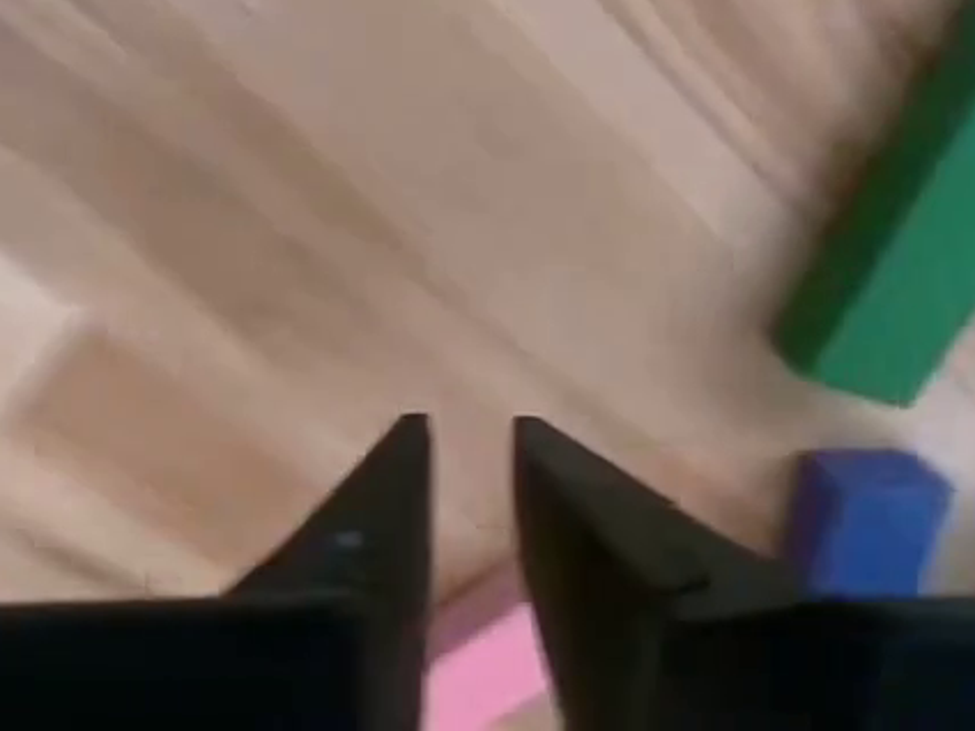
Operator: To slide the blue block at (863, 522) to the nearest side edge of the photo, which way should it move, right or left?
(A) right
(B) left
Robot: A
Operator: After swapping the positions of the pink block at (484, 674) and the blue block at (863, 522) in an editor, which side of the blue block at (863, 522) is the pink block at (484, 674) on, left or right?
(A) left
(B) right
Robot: B
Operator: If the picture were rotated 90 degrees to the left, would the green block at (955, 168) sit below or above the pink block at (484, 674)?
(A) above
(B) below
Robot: A
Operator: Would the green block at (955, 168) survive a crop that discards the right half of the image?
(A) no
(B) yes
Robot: A
